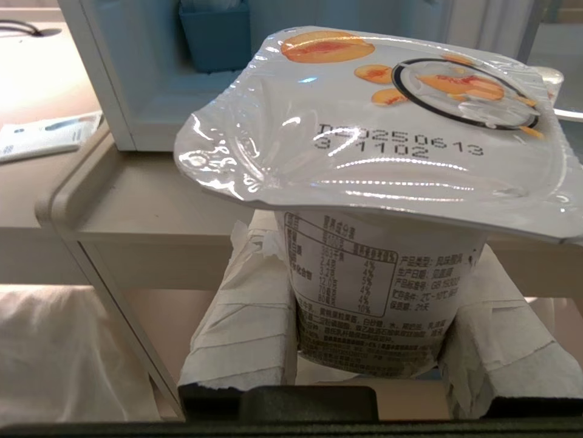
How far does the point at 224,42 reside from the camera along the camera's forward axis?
511 mm

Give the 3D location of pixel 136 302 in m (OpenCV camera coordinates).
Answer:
(-0.200, 0.108, 0.533)

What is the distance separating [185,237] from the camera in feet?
1.303

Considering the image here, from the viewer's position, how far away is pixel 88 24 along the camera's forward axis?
0.391m

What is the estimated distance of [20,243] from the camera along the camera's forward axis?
16.97 inches

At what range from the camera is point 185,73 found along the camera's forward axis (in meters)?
0.532

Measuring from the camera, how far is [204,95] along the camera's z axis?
490 mm

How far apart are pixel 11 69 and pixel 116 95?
0.448 meters

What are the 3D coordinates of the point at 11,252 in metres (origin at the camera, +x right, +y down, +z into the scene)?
(-0.294, 0.036, 0.442)

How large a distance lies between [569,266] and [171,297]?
0.541 m

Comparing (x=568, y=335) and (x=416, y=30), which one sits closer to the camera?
(x=416, y=30)

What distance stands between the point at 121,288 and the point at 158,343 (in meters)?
0.157

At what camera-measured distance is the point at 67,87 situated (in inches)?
26.20

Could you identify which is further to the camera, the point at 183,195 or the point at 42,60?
the point at 42,60

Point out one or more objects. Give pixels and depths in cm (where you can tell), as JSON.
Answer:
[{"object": "table", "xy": [136, 213], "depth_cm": 42.2}, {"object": "cup", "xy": [372, 182]}]

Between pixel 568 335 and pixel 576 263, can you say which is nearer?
pixel 576 263

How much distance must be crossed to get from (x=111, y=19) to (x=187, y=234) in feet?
0.739

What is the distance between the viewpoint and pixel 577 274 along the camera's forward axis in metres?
0.386
